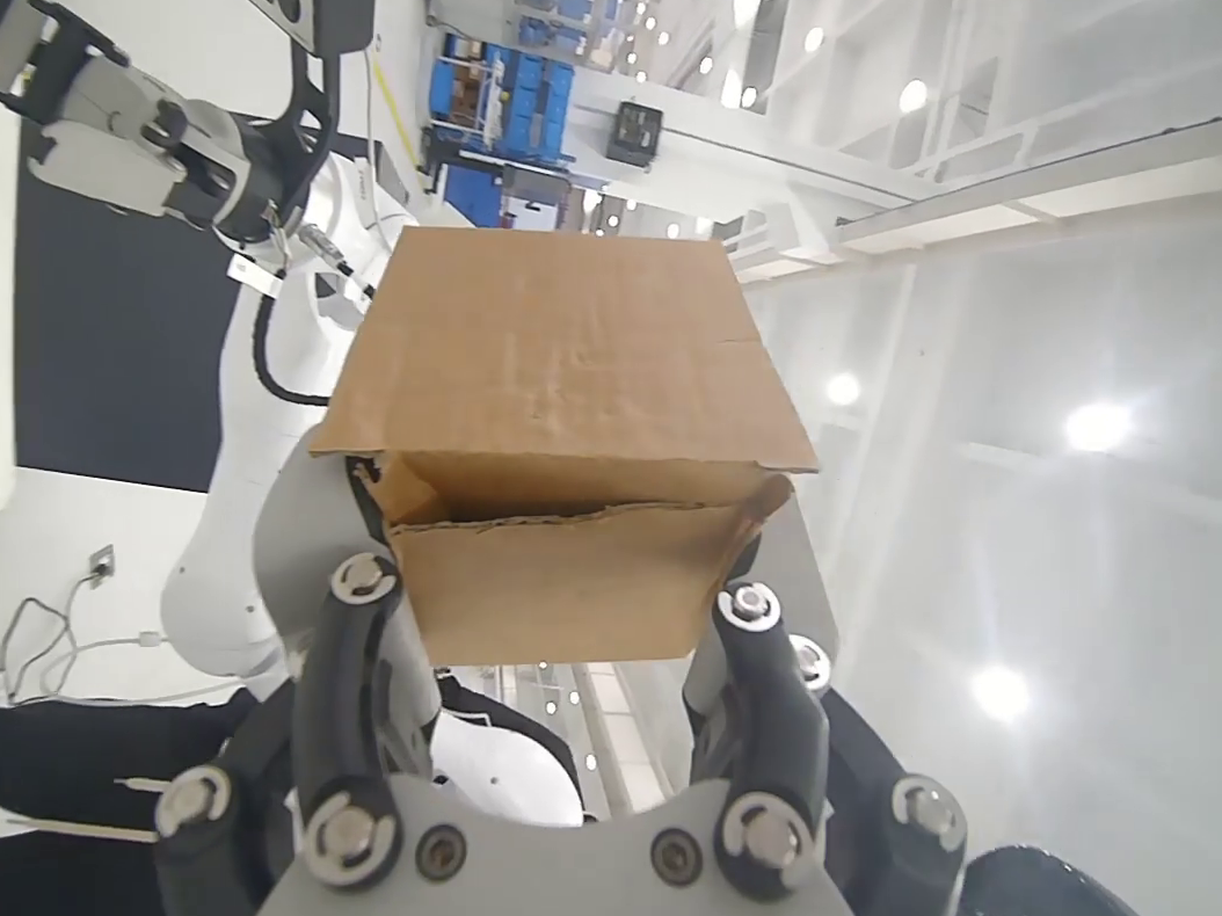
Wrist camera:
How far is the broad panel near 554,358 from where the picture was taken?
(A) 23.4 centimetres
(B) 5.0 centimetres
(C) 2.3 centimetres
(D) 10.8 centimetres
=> (D) 10.8 centimetres
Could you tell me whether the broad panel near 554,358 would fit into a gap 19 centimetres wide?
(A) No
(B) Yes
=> (B) Yes
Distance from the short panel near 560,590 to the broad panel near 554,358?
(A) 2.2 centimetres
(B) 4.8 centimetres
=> (B) 4.8 centimetres
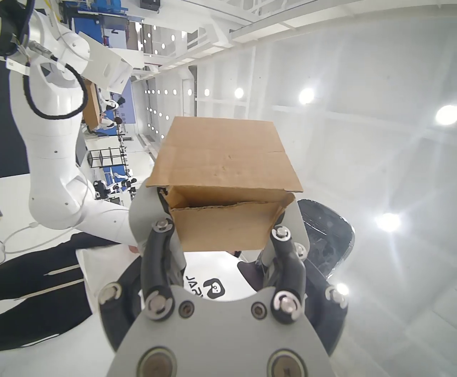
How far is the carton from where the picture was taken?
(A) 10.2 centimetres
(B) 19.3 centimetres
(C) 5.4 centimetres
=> (A) 10.2 centimetres
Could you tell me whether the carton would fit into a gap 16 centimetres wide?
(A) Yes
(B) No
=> (A) Yes
